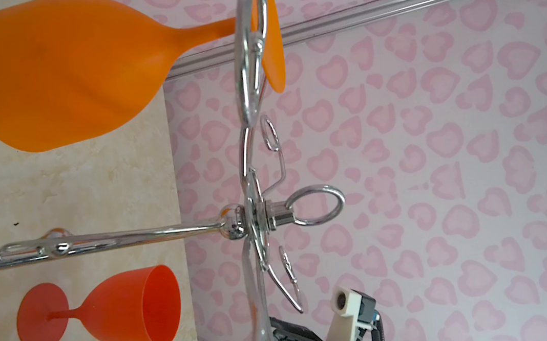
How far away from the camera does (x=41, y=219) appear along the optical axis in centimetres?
42.4

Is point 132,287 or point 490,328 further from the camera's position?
point 490,328

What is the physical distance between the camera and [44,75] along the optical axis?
197 mm

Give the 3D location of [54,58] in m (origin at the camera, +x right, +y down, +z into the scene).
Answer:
(-0.128, -0.061, 0.194)

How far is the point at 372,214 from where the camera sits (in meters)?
0.80

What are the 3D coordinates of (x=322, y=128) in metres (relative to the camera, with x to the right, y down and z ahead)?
(0.112, -0.092, 0.822)

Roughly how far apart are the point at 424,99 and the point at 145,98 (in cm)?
70.4

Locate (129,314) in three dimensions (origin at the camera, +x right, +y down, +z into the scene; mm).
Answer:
(-149, 139, 341)

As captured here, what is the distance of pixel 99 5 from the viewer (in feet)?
0.67

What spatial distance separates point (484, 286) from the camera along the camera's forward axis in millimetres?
753

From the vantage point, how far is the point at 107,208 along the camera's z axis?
55.3cm

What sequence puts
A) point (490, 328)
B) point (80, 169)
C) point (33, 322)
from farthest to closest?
point (490, 328) → point (80, 169) → point (33, 322)

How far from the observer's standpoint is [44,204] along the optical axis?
43.3 cm

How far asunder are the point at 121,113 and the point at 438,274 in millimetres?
755

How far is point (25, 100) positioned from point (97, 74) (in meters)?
0.05

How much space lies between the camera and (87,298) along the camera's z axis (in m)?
0.37

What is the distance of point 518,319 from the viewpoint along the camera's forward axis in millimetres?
739

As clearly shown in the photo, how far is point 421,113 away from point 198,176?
54.0 cm

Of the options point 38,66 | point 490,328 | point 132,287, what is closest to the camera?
point 38,66

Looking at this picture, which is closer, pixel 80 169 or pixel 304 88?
pixel 80 169

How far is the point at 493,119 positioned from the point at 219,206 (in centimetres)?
63.6

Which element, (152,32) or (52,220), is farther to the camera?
(52,220)

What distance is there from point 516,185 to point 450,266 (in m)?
0.21
